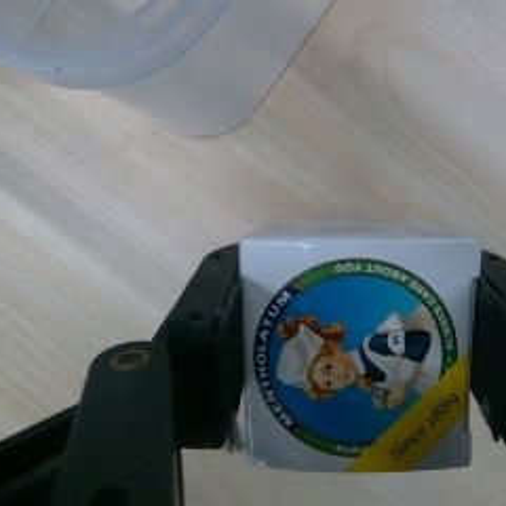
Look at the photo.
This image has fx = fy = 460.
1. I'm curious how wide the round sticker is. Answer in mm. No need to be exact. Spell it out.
Thirty-five millimetres
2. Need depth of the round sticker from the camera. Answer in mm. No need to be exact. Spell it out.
Eighty-one millimetres
